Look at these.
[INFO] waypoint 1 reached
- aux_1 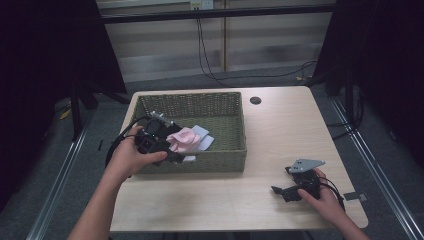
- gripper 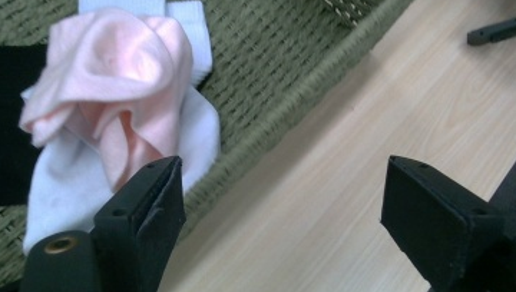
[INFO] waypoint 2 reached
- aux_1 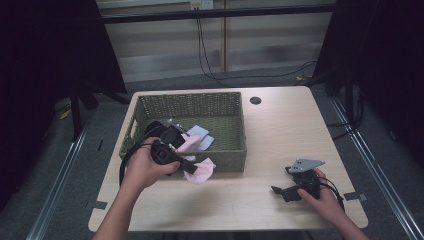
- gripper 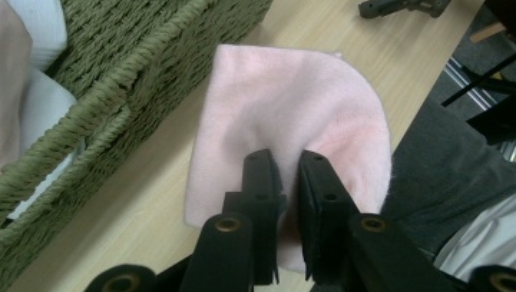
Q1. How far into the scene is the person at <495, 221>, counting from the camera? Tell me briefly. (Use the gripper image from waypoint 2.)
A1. Approximately 0.355 m.

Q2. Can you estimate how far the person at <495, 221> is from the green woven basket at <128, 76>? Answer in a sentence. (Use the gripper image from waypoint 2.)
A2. I'd say 0.415 m.

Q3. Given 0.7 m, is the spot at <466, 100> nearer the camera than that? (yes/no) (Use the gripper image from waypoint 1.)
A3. Yes

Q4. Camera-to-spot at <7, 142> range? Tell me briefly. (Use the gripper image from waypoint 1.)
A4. 0.206 m or so.

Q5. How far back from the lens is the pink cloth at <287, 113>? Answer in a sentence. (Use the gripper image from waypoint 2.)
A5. It's about 0.117 m away.

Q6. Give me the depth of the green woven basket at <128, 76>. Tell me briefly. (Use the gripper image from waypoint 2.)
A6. 0.118 m from the camera.

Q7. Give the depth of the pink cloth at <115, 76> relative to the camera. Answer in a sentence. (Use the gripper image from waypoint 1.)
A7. I'd estimate 0.176 m.

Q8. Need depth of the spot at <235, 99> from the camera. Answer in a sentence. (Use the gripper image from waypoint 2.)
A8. I'd say 0.132 m.

